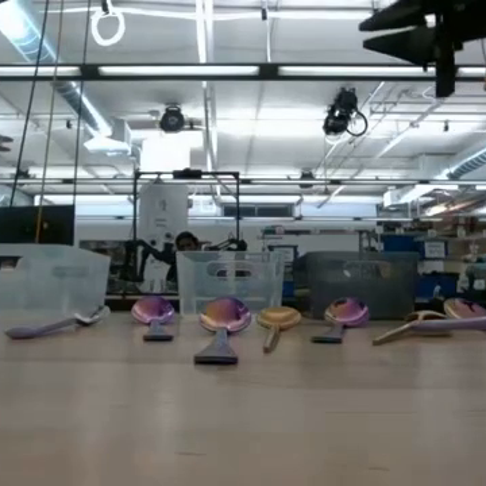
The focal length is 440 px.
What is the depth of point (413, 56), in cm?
49.6
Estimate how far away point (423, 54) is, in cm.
48.8
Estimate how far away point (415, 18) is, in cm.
45.6
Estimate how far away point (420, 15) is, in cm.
45.1
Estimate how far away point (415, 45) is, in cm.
49.8
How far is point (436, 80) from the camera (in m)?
0.511
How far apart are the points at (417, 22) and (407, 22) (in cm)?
1.1
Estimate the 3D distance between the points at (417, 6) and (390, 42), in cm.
6.6
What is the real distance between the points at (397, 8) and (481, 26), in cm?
8.6
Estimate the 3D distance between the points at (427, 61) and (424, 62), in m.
0.016
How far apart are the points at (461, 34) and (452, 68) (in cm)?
5.2
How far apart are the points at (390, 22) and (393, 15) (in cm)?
0.7
